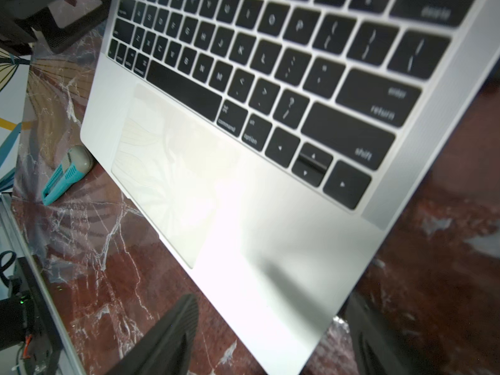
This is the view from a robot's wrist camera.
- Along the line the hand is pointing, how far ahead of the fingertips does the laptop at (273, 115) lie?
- 5.8 centimetres
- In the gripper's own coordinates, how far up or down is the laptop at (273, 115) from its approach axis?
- 6.6 centimetres up
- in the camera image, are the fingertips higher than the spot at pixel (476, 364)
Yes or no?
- yes
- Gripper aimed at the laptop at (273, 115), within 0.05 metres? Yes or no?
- no
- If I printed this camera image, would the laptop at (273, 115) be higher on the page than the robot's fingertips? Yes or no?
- yes
